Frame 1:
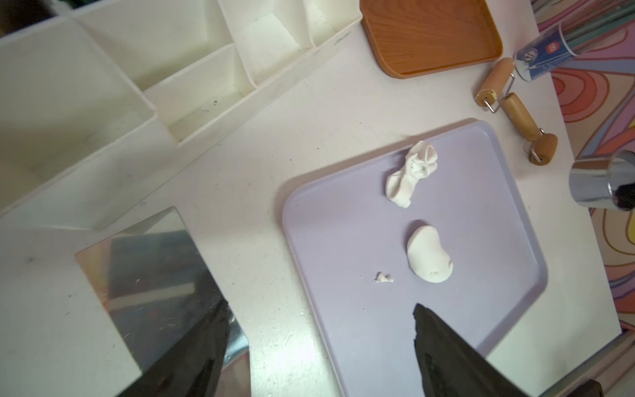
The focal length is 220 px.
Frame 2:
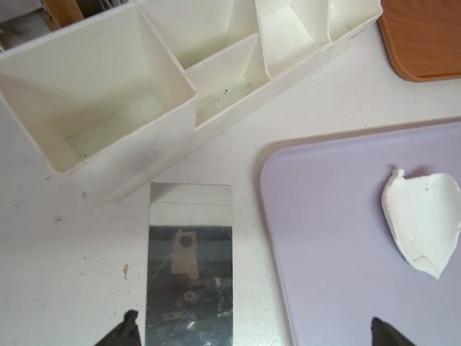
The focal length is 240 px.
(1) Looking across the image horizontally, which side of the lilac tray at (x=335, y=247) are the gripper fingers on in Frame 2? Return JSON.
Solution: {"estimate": "left"}
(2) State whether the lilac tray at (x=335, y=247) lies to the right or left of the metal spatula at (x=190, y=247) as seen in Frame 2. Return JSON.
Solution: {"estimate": "right"}
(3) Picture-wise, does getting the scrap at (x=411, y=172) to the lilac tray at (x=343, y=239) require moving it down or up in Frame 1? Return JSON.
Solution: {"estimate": "down"}
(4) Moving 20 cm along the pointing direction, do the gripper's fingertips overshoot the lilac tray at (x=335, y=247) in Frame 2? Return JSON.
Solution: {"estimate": true}
